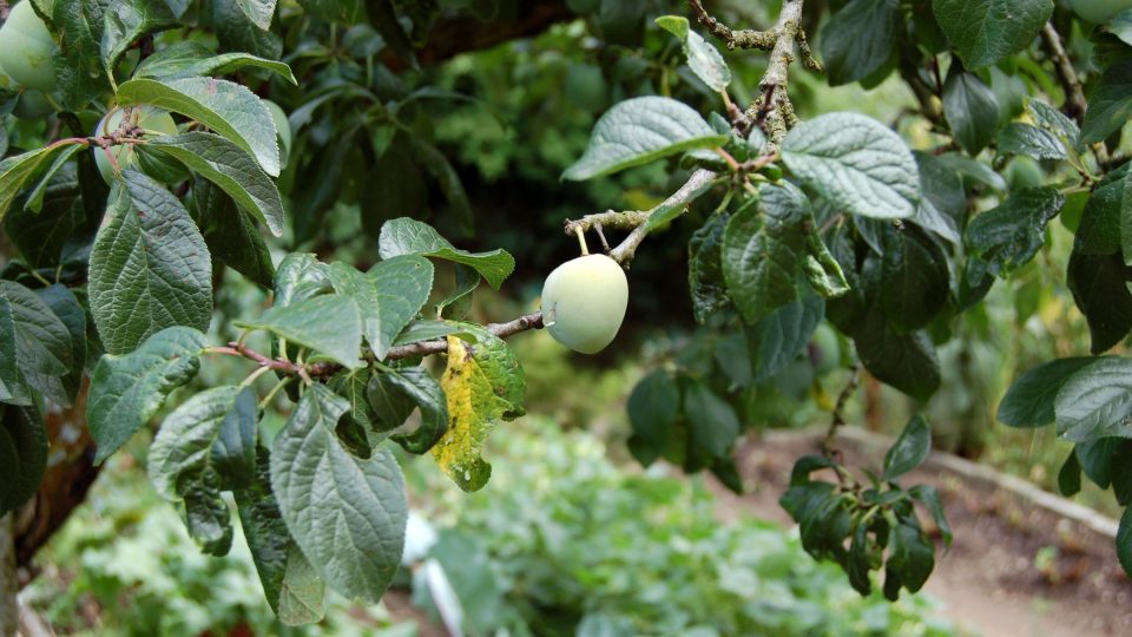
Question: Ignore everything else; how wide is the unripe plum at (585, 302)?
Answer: about 1.3 inches

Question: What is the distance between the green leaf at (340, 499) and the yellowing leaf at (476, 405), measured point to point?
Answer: about 2.9 inches

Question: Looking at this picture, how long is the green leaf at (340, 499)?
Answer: about 2.8 inches

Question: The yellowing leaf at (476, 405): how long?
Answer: about 2.3 inches

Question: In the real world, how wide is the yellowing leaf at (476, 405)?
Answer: about 1.1 inches

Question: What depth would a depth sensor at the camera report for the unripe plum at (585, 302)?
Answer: about 22.6 inches

